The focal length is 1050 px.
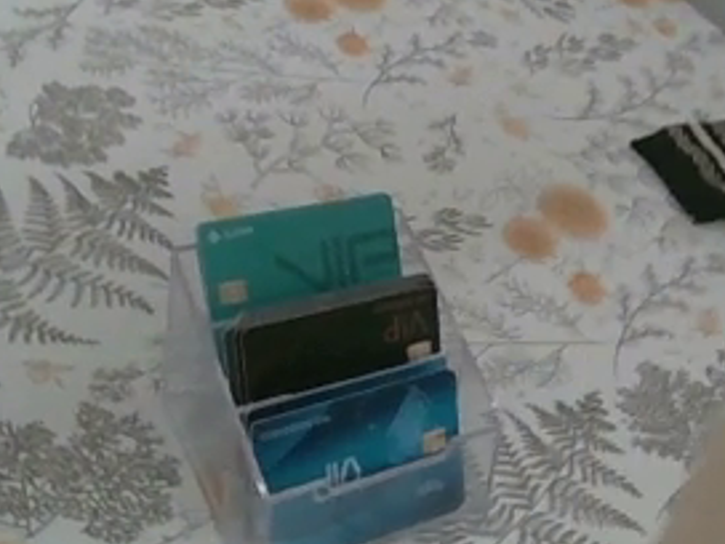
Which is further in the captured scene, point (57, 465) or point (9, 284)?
point (9, 284)

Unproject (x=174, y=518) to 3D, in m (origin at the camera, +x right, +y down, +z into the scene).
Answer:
(-0.069, 0.091, 0.392)

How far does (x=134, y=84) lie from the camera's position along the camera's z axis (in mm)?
540

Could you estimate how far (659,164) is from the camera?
2.036 ft

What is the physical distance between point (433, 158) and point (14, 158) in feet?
0.714

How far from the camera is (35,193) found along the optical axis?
0.473m

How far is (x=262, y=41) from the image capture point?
595 millimetres

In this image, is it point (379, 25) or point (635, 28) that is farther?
point (635, 28)

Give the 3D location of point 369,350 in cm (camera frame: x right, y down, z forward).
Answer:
(0.3, 3.0, 40.7)

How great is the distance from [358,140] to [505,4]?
0.200 m

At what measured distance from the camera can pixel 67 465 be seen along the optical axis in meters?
0.393

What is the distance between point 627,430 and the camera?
0.482 meters

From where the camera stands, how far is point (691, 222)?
59.8cm

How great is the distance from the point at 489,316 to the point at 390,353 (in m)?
0.105

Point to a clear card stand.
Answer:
(329, 398)

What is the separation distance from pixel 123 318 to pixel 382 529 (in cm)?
13.9

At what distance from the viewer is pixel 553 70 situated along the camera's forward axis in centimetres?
66.1

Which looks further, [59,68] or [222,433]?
[59,68]
